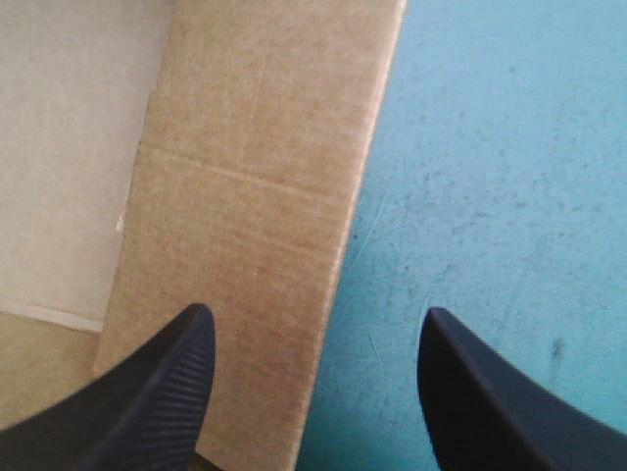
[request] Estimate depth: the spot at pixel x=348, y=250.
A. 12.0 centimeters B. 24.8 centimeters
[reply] B
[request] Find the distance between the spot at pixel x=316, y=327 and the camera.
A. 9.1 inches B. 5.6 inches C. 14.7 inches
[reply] B
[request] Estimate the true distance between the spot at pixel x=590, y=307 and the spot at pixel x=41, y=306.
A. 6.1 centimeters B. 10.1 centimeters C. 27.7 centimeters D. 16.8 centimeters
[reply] C
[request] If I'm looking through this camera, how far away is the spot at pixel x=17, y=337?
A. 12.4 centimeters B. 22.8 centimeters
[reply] B
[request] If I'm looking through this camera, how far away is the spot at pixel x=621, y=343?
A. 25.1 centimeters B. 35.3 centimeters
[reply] A
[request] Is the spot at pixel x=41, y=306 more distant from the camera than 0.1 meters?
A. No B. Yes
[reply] B
